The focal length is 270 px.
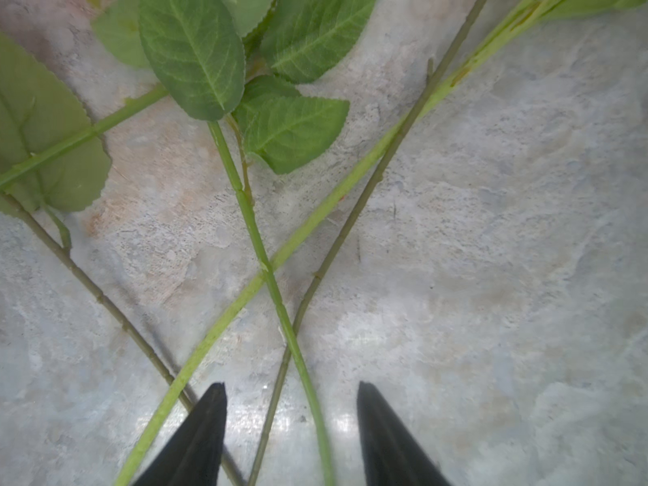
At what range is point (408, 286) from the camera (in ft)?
0.512

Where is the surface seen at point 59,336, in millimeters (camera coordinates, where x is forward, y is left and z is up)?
(139, 150, -50)

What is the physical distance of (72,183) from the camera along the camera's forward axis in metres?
0.135

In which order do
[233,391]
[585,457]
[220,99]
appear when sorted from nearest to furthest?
[220,99] < [233,391] < [585,457]

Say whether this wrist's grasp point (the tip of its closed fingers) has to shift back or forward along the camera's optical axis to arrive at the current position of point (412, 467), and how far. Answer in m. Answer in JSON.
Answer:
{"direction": "back", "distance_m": 0.032}

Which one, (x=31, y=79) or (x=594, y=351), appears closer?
(x=31, y=79)

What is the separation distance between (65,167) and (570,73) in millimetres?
274

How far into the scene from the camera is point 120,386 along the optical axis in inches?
5.62

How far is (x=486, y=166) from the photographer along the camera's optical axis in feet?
0.517

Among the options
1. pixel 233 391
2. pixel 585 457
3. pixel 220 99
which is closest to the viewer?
pixel 220 99

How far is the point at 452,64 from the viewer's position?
154 mm

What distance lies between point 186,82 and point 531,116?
177 mm

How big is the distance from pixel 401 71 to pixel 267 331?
151 mm

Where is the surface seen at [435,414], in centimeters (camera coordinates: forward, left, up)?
(16.0, -6.1, -8.9)

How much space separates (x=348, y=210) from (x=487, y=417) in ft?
0.437

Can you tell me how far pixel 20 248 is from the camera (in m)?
0.135

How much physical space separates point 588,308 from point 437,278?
8.4cm

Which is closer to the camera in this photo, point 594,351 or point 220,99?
point 220,99

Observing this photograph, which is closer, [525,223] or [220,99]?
[220,99]

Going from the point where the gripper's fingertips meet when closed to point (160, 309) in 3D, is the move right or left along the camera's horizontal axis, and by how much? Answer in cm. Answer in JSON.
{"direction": "left", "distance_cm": 8.2}

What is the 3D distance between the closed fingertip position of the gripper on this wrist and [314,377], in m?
0.062

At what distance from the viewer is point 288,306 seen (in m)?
0.150

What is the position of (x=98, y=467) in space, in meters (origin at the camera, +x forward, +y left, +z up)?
(0.143, 0.130, -0.121)

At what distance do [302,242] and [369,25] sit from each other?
0.114m

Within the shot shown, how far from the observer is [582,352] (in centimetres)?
16.7

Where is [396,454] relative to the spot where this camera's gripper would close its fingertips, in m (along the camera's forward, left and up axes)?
(-0.029, -0.027, 0.004)

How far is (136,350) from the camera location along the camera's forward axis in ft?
0.469
